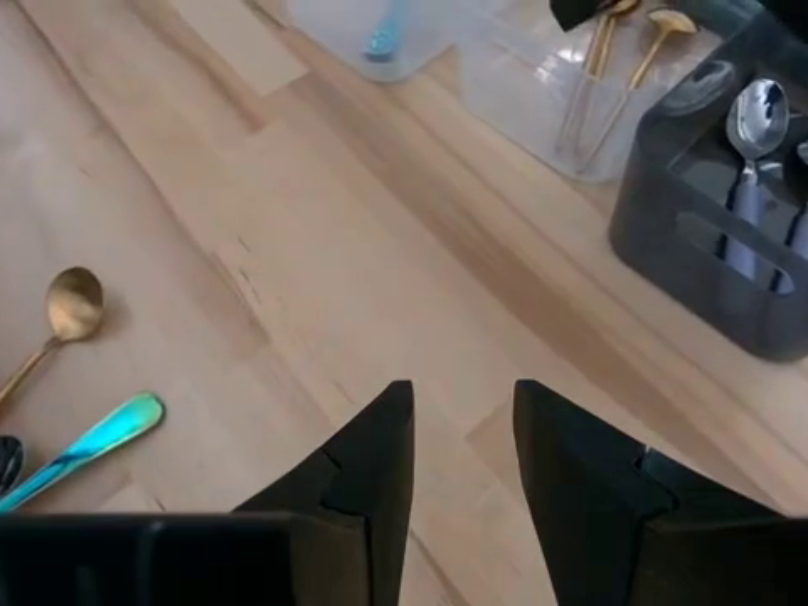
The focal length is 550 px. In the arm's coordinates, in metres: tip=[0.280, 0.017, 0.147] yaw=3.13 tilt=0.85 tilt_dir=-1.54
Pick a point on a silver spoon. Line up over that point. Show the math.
Silver spoon: pixel (758, 118)
Going straight down, the gripper lands at: (462, 512)
Offset right in the picture ≈ 0.188 m
Offset up in the picture ≈ 0.224 m
Picture right, in the arm's axes = (cos(yaw), sin(yaw)) = (cos(3.13), sin(3.13)) = (-1.000, 0.012)
Picture up, in the arm's axes = (-sin(yaw), cos(yaw)) = (-0.012, -1.000)
Move = offset right · picture right + offset up · picture up = 0.188 · (-1.000, 0.012) + 0.224 · (-0.012, -1.000) = (-0.191, -0.222) m
New position = tip + move = (0.280, 0.017) + (-0.191, -0.222) = (0.089, -0.205) m
Length of the move = √((-0.191)² + (-0.222)²) = 0.293 m
Lined up already (within 0.02 m)? 0.293 ≥ 0.02, so no
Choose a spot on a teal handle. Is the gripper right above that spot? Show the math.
Teal handle: pixel (133, 419)
Going straight down, the gripper lands at: (462, 512)
Offset right in the picture ≈ -0.160 m
Offset up in the picture ≈ 0.042 m
Picture right, in the arm's axes = (cos(yaw), sin(yaw)) = (cos(3.13), sin(3.13)) = (-1.000, 0.012)
Picture up, in the arm's axes = (-sin(yaw), cos(yaw)) = (-0.012, -1.000)
Move = offset right · picture right + offset up · picture up = -0.160 · (-1.000, 0.012) + 0.042 · (-0.012, -1.000) = (0.159, -0.044) m
New position = tip + move = (0.280, 0.017) + (0.159, -0.044) = (0.439, -0.027) m
Length of the move = √(0.159² + (-0.044)²) = 0.165 m
Lined up (within 0.02 m)? 0.165 ≥ 0.02, so no
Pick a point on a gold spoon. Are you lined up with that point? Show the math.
Gold spoon: pixel (74, 293)
Going straight down, the gripper lands at: (462, 512)
Offset right in the picture ≈ -0.204 m
Offset up in the picture ≈ 0.109 m
Picture right, in the arm's axes = (cos(yaw), sin(yaw)) = (cos(3.13), sin(3.13)) = (-1.000, 0.012)
Picture up, in the arm's axes = (-sin(yaw), cos(yaw)) = (-0.012, -1.000)
Move = offset right · picture right + offset up · picture up = -0.204 · (-1.000, 0.012) + 0.109 · (-0.012, -1.000) = (0.203, -0.111) m
New position = tip + move = (0.280, 0.017) + (0.203, -0.111) = (0.483, -0.094) m
Length of the move = √(0.203² + (-0.111)²) = 0.231 m
Lined up (within 0.02 m)? 0.231 ≥ 0.02, so no
